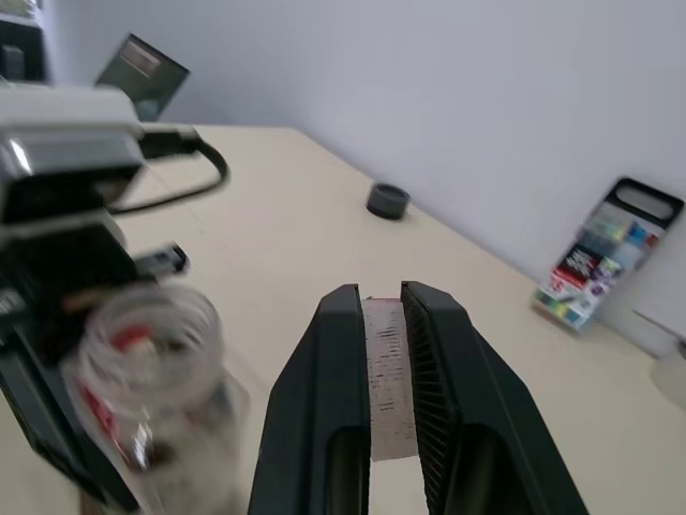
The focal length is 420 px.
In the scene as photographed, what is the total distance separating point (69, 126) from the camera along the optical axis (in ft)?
0.425

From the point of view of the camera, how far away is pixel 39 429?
5.40 inches

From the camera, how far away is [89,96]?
5.44 inches

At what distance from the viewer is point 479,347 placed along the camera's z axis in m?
0.070

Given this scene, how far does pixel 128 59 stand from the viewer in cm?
106.5

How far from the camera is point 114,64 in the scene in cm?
108.0

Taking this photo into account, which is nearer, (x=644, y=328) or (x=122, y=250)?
(x=122, y=250)

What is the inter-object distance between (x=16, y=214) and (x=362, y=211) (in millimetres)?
553

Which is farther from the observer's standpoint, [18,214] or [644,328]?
[644,328]

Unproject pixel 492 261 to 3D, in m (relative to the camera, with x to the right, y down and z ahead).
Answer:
(0.242, 0.006, 0.659)

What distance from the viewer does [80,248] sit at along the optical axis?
0.529 feet

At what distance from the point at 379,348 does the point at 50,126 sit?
118 millimetres

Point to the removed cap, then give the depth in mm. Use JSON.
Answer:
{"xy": [388, 202], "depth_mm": 664}

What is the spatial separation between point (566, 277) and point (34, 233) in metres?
0.553

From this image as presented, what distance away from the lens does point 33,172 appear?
0.399 feet

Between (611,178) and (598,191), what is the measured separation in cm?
2.2

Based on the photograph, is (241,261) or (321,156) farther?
(321,156)

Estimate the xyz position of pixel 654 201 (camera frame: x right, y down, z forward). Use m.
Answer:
(0.392, -0.069, 0.519)
